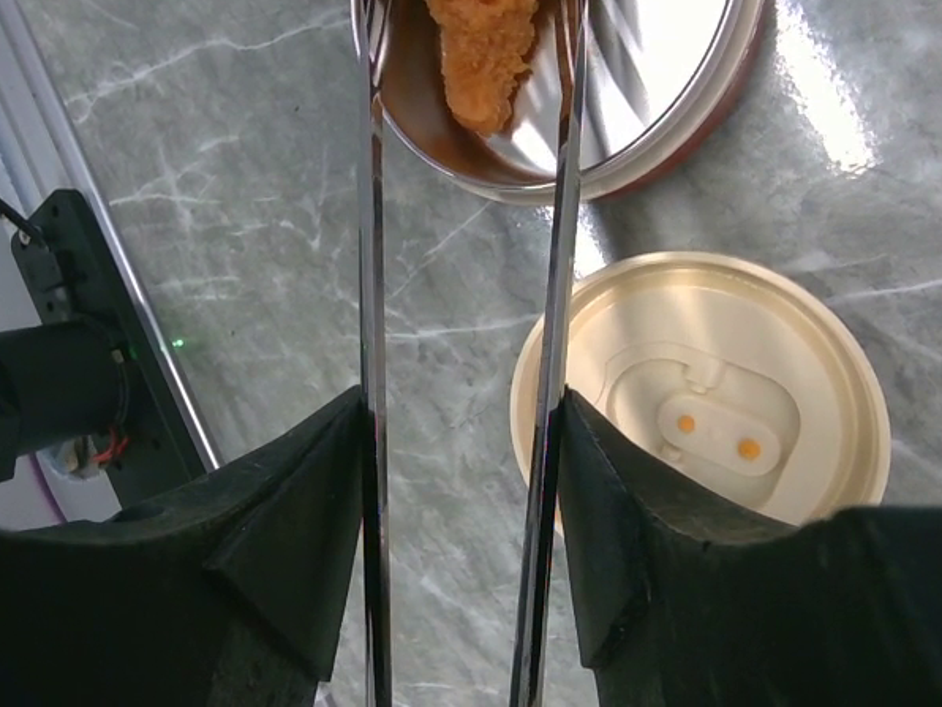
side shift to align with the steel bowl located at (678, 15) (mm) ... 63 right
jaw tips to the steel bowl located at (678, 15) forward along the gripper's axis (mm) ... 108
